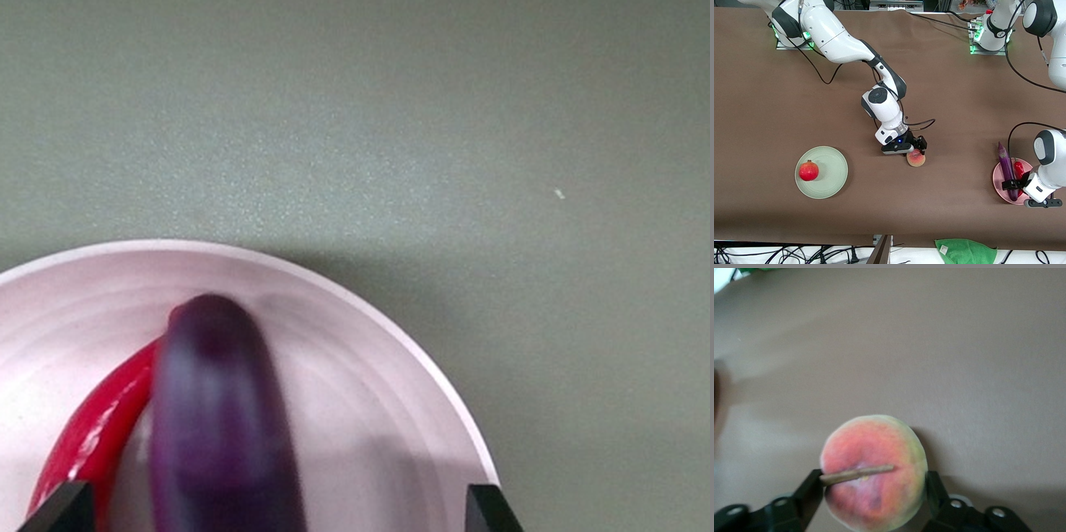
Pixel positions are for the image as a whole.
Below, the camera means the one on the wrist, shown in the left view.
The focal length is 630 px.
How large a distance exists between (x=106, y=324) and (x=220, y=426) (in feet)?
0.165

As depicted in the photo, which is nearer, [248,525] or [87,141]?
[248,525]

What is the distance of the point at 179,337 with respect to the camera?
0.545ft

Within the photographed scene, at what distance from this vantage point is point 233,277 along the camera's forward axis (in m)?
0.174

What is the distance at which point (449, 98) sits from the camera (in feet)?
0.672

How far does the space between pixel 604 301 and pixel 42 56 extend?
0.640 feet

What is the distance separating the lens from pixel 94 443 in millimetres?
174

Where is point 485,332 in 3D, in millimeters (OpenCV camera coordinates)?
(42, 22, 207)

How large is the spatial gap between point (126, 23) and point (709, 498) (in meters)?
0.247

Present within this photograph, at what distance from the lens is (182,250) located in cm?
16.6

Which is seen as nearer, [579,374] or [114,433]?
[114,433]

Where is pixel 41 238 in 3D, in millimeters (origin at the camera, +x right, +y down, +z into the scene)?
(-95, -8, 187)

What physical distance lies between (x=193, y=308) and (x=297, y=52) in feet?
0.284

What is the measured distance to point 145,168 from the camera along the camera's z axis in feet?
0.625

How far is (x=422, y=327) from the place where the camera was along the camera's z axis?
20.4 cm

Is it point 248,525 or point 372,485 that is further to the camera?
point 372,485

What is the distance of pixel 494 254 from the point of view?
20.7cm
